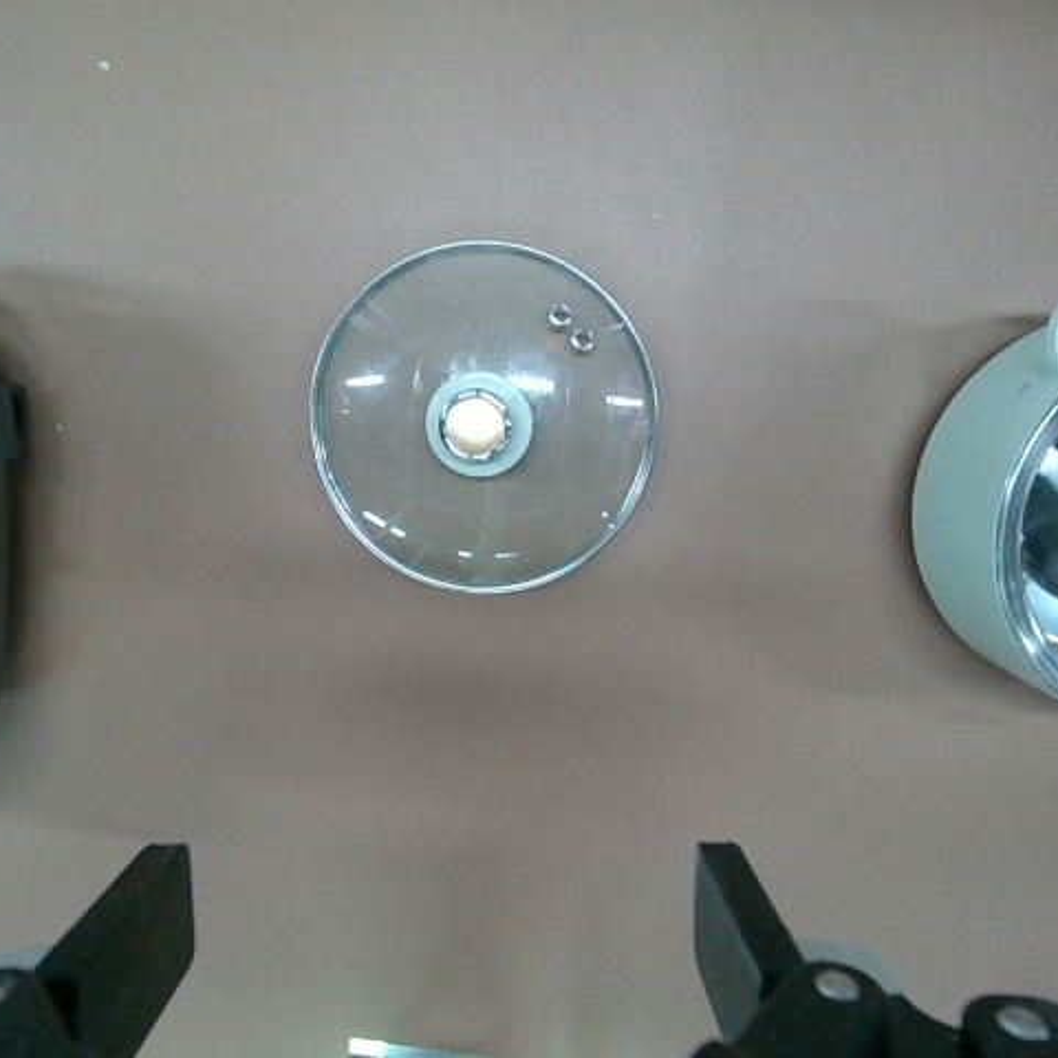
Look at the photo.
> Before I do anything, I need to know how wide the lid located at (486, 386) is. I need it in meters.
0.237 m
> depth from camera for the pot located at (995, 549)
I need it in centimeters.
46.2 cm
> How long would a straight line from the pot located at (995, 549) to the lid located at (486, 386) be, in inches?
12.6 in
